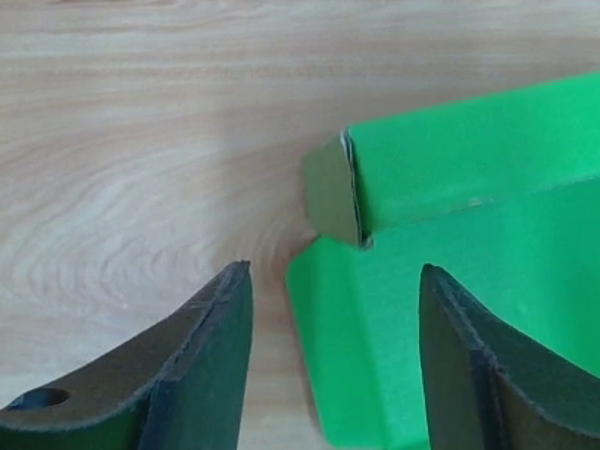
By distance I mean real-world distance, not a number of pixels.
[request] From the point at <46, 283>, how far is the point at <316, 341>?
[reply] 8.9cm.
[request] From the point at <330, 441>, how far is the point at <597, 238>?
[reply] 11.8cm.
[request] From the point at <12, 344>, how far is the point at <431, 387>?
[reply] 14.3cm.
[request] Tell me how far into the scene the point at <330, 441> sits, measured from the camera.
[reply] 21.3cm.
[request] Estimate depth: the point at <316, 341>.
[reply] 21.3cm.
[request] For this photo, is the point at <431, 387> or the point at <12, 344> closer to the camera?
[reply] The point at <431, 387>.
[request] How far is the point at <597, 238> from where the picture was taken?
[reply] 22.3cm.
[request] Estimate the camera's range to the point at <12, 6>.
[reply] 20.8cm.
